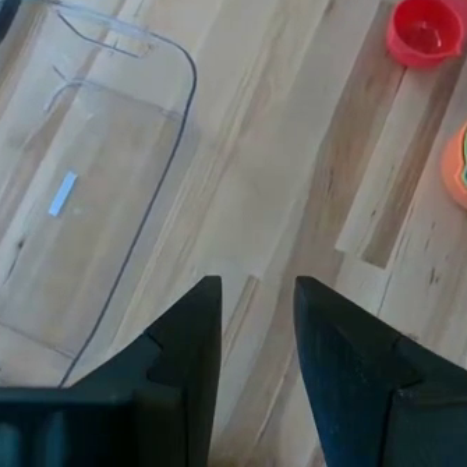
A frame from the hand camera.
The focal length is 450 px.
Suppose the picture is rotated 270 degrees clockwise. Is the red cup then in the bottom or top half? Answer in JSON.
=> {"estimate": "top"}
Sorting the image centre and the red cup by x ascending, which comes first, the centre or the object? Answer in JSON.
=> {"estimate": "the centre"}
